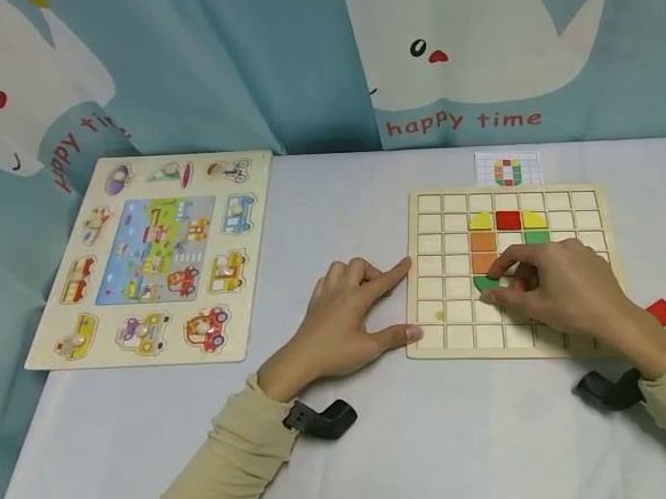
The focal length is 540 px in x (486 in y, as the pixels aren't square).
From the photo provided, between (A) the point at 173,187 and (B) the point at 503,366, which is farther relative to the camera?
(A) the point at 173,187

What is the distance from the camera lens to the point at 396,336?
52.8cm

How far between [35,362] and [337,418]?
32.4cm

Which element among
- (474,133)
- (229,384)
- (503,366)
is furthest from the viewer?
(474,133)

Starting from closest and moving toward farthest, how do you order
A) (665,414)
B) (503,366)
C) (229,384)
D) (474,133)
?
(665,414) → (503,366) → (229,384) → (474,133)

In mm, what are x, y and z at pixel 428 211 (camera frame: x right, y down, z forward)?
(110, -49, 613)

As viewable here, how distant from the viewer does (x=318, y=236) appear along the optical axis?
2.049 feet

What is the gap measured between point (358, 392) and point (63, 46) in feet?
1.602

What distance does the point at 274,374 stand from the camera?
0.484 meters

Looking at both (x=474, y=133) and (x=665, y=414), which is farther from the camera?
(x=474, y=133)

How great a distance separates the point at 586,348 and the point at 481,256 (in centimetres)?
14.7

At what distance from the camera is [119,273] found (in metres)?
0.644

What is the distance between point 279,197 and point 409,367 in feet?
0.919

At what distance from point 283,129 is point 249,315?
0.279 meters

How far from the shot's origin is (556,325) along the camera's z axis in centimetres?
45.9

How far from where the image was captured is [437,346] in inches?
20.92

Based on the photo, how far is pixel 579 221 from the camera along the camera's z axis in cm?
57.2

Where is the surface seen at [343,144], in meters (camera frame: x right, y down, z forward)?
(0.016, -0.157, 0.730)

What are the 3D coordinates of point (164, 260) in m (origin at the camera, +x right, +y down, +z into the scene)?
(-0.187, 0.013, 0.643)

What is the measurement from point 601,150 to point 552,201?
0.111m

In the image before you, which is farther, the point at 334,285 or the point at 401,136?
the point at 401,136

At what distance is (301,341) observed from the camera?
1.658ft

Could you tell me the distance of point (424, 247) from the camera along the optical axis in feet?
1.940
